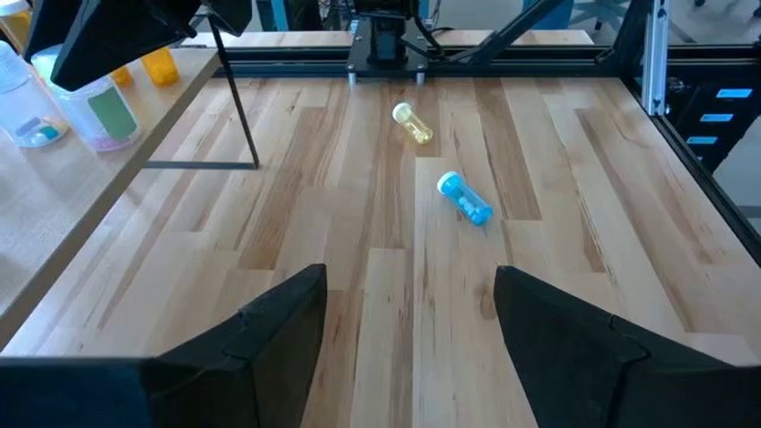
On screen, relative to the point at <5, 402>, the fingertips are higher.
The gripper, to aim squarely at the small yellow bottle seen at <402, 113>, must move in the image up.
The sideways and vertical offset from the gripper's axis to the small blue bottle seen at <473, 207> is 0.083 m to the right and 0.071 m down.
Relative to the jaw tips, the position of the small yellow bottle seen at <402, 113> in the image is higher.
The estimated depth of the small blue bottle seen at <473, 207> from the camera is 0.399 m.
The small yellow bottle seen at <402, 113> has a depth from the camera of 0.511 m.
